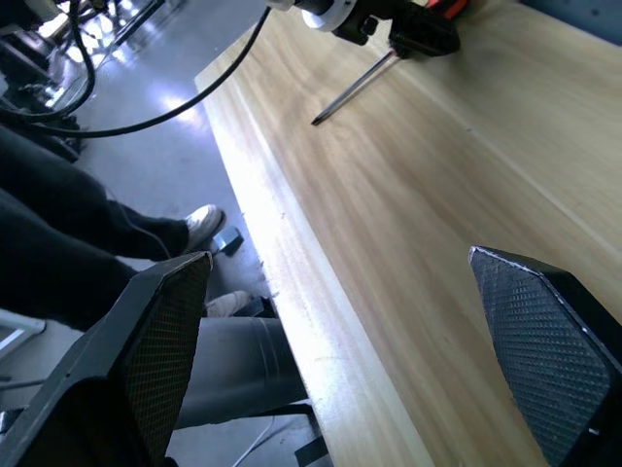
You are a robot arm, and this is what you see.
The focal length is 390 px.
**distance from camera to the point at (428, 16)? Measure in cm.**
30.0 cm or so.

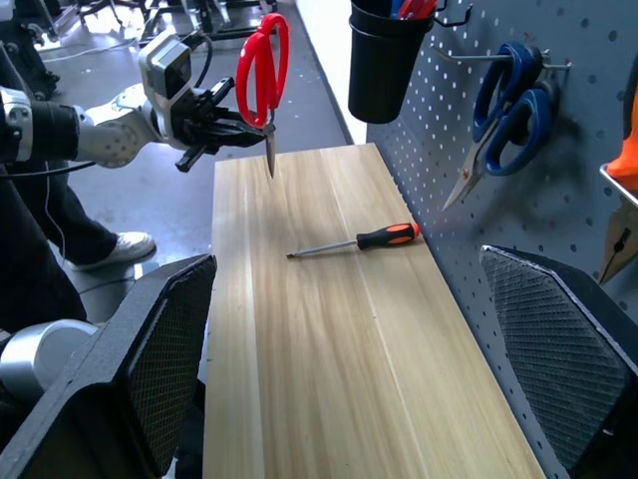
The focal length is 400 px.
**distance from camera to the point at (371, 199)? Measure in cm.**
59.1 cm or so.

